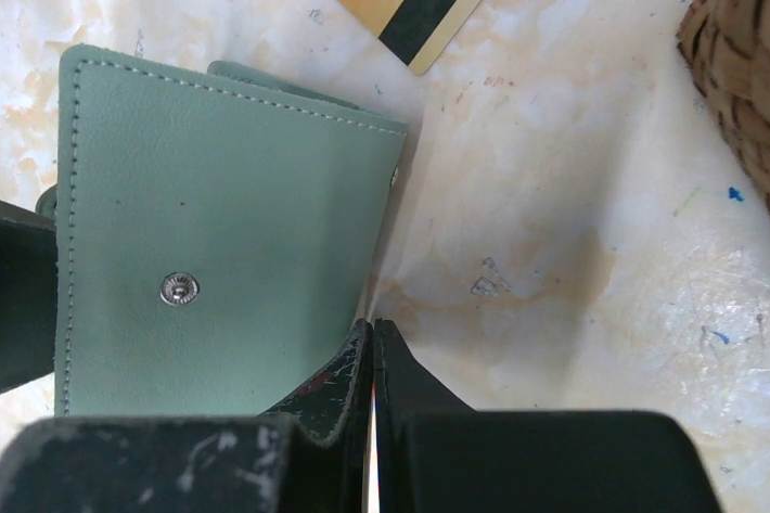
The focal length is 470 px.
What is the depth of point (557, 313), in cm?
12.9
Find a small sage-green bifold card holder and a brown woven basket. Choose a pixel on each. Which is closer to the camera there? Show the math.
Small sage-green bifold card holder: pixel (225, 172), depth ≈ 11.0 cm
Brown woven basket: pixel (764, 48), depth ≈ 6.1 cm
Compare the depths: 6.1 < 11.0
Closer: brown woven basket
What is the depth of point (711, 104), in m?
0.10
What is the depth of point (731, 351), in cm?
11.3
